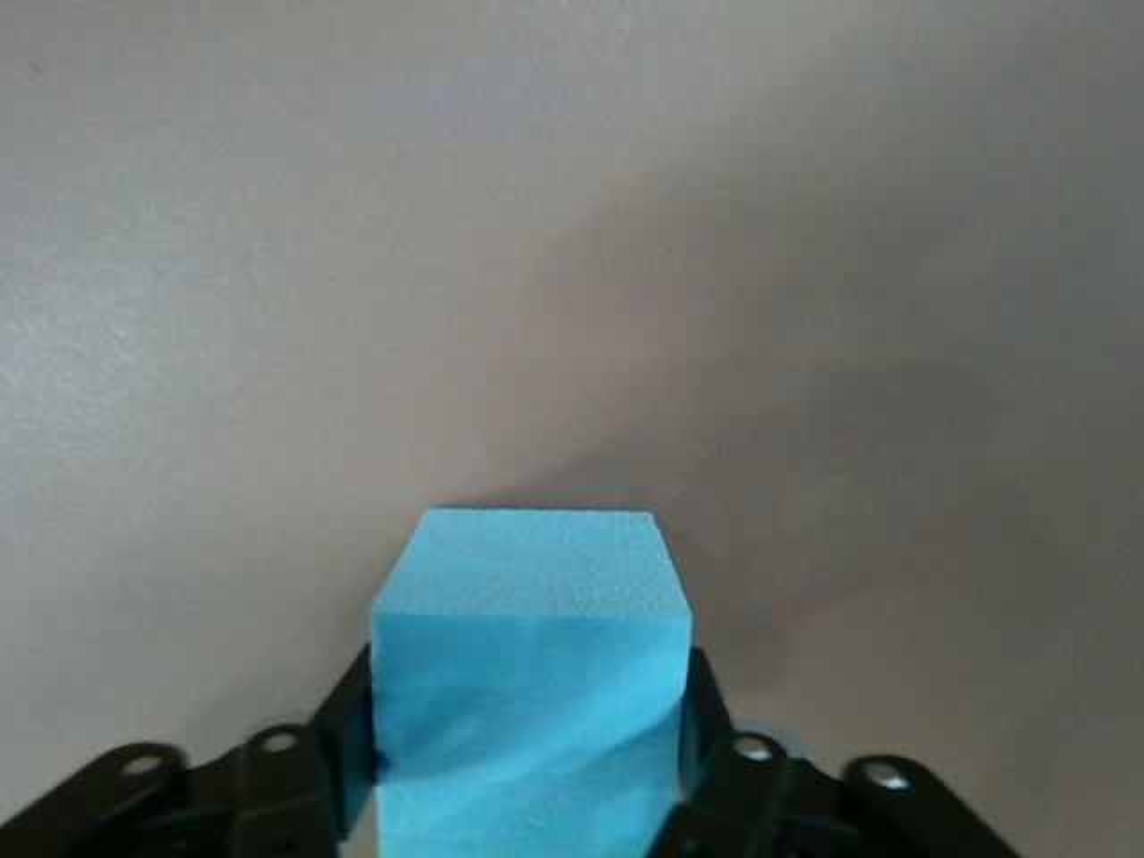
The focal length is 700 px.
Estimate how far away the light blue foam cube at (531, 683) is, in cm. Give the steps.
Physical size ≈ 5.7 cm
Edge pixels: (374, 683), (683, 683)
Apparent size = 683 - 374 = 309 px
Distance from the camera = focal length · physical size / apparent size = 700 · 5.7 / 309 = 12.9 cm
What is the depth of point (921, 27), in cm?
15.9
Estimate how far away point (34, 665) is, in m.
0.178
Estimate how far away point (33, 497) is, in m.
0.168
